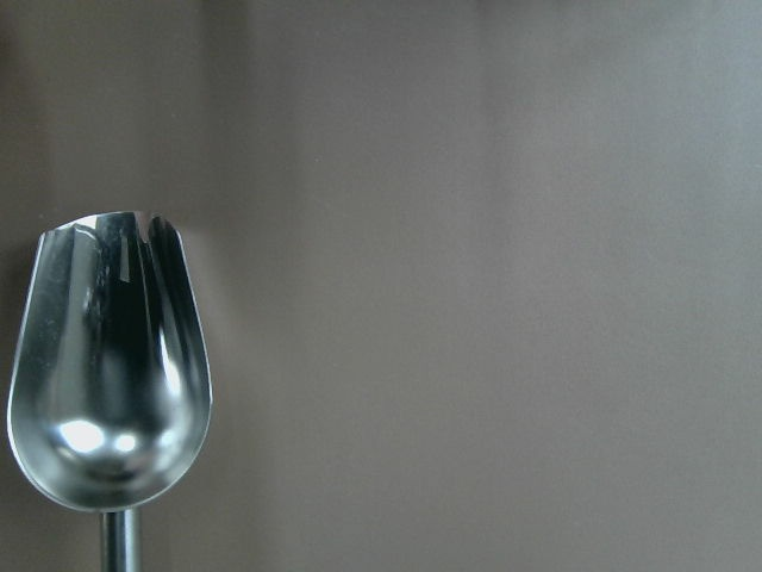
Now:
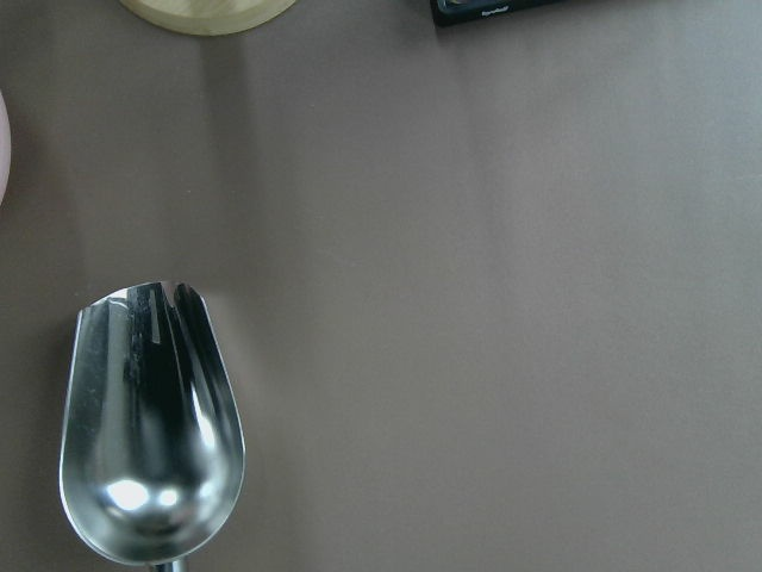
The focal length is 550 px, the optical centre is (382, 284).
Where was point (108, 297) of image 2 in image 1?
[75, 223]
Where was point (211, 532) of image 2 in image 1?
[169, 482]
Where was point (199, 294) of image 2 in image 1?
[176, 230]
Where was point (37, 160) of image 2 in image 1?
[6, 63]
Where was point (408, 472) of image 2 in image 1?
[382, 438]
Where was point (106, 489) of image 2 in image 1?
[58, 428]
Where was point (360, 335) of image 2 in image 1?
[345, 291]
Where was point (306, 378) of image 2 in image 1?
[284, 331]
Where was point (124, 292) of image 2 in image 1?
[93, 220]
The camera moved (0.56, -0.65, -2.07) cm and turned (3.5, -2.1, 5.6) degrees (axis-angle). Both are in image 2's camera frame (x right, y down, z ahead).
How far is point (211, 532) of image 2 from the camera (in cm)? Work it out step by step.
Same point in image 1: (169, 482)
Lens distortion: small
Without the rotation = (169, 482) rotated by (-3.5, 2.1, -5.6) degrees = (209, 537)
Shift in y = 537 − 532 = 5 px, too small to triangulate
Estimated depth ≈ 28.3 cm
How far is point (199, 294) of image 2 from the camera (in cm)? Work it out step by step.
Same point in image 1: (176, 230)
Lens distortion: small
Without the rotation = (176, 230) rotated by (-3.5, 2.1, -5.6) degrees = (197, 283)
Shift in y = 283 − 294 = -11 px
Pixels from centre = 283 − 284 = -1 px
Depth = (focal length × move down − pixels from centre × move ahead) ÷ shift = (550 × (-0.65) − (-1) × (-2.07)) ÷ (-11) = (-357.5 − 2.07) ÷ (-11) = -359.57 ÷ (-11) = 32.7 cm
